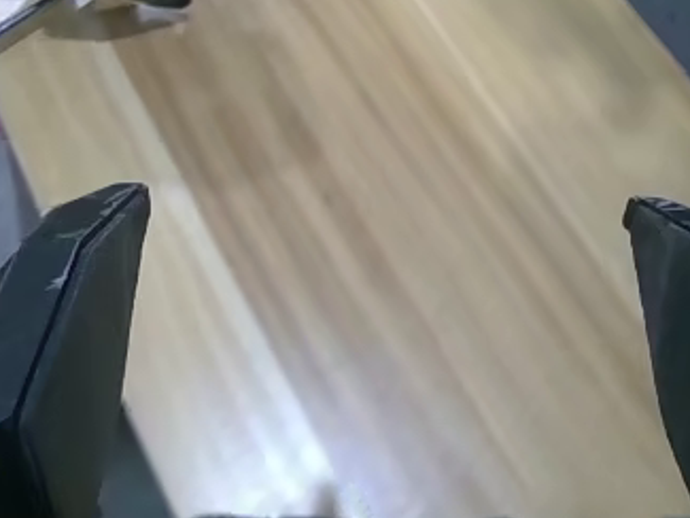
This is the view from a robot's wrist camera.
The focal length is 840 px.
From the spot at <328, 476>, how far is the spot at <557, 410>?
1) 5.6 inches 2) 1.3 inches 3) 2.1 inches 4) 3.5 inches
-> 4) 3.5 inches
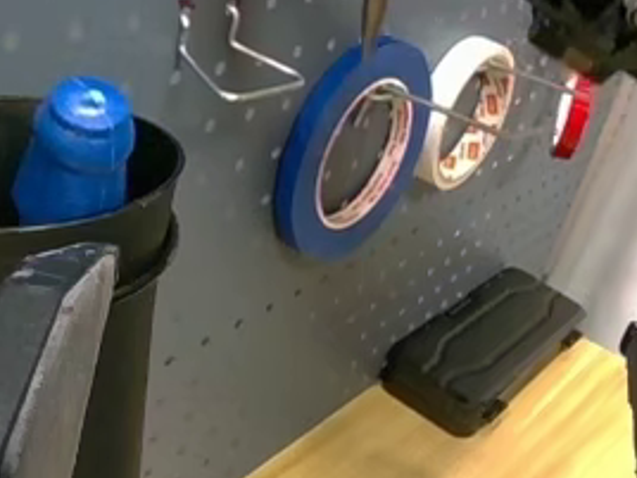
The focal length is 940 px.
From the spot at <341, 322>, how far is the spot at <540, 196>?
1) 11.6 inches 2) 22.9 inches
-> 1) 11.6 inches
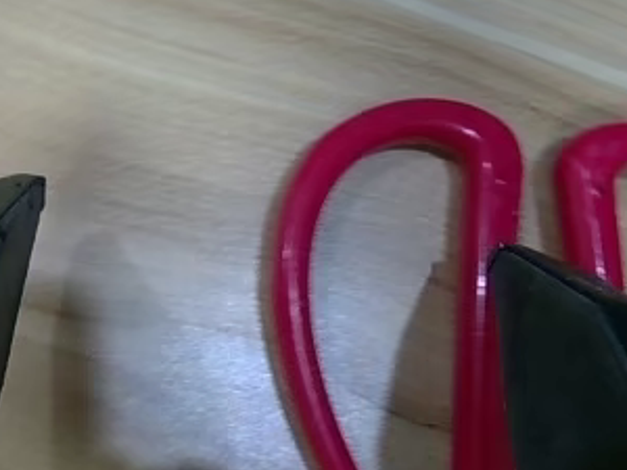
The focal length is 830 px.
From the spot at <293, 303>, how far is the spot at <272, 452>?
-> 0.9 inches
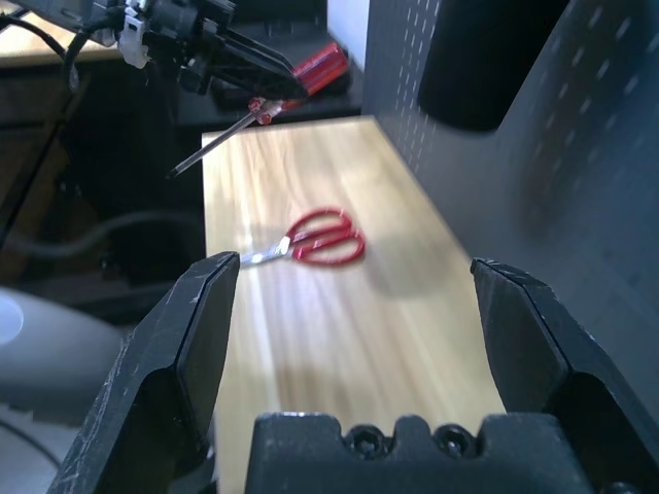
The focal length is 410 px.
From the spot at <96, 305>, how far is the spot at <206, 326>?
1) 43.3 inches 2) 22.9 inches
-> 1) 43.3 inches
